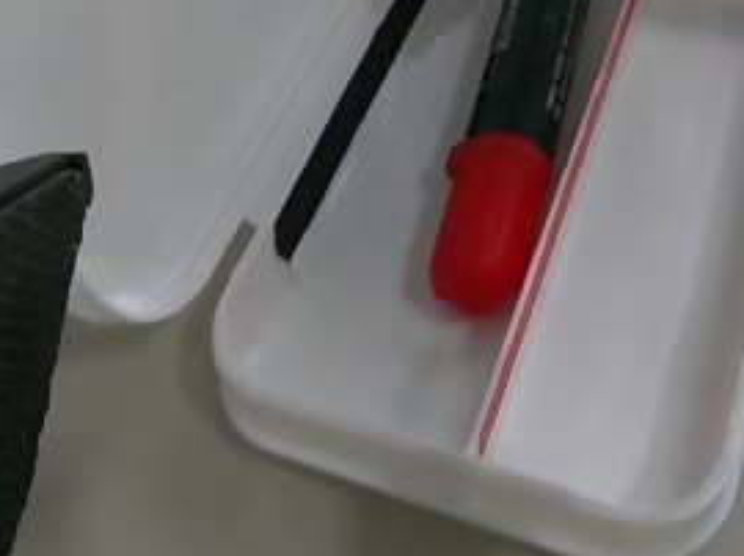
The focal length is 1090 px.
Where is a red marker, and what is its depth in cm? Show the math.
Pixel: (508, 92)
Opposite edges: (479, 78), (565, 97)
Size in pixels = √((565 − 479)² + (97 − 78)²) = 88 px
Actual size ≈ 1.8 cm
Depth = focal length × actual size / size in pixels = 1090 × 1.8 / 88 = 22.3 cm
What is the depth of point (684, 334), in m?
0.19
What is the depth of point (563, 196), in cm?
20.0
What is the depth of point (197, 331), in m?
0.19
